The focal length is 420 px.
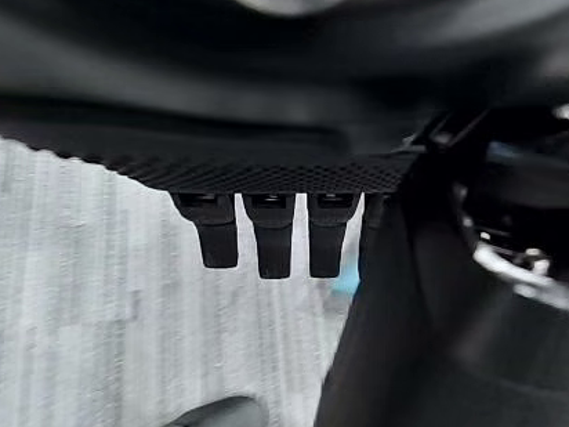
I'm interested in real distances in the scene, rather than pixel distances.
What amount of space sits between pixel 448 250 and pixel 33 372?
67.5 centimetres

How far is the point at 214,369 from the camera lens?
0.62 m

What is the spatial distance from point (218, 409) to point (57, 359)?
0.24m

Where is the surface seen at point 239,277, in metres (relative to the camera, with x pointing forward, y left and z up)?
(0.669, 0.070, -0.102)

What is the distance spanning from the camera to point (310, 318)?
2.203 feet

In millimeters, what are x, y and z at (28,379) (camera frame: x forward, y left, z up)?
(589, 344, -225)

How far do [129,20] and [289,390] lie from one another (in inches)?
25.54

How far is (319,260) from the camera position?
15.5 cm

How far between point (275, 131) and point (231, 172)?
0.058 feet

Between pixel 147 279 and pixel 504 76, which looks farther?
pixel 147 279

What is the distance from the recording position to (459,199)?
2.57 inches

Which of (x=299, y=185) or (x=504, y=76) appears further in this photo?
(x=299, y=185)

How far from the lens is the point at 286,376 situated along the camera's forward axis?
0.64 meters

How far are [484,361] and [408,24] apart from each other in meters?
0.05

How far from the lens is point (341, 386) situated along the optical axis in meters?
0.09

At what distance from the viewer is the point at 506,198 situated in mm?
62

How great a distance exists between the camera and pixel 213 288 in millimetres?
658

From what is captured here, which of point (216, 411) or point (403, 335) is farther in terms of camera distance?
point (216, 411)

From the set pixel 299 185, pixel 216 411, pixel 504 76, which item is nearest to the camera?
pixel 504 76

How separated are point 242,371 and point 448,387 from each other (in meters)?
0.61

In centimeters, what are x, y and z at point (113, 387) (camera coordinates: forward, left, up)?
(60.0, 23.7, -24.5)

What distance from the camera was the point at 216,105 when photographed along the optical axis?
0.07m

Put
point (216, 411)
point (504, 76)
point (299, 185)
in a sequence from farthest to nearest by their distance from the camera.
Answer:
point (216, 411), point (299, 185), point (504, 76)
